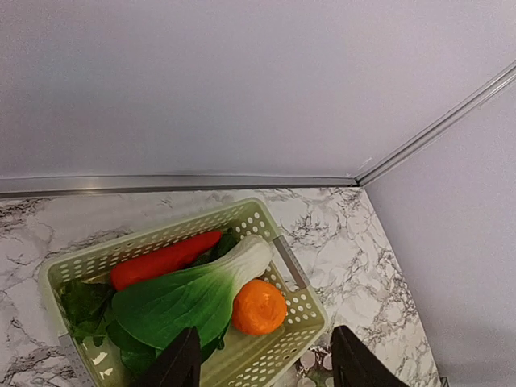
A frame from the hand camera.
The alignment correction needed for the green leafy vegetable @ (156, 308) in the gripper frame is 0.103m to the left and 0.103m down.
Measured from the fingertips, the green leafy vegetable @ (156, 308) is 0.181m away.
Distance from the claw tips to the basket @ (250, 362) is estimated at 0.279m.
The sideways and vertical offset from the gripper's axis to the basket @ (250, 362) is 0.019m to the left and 0.241m down.
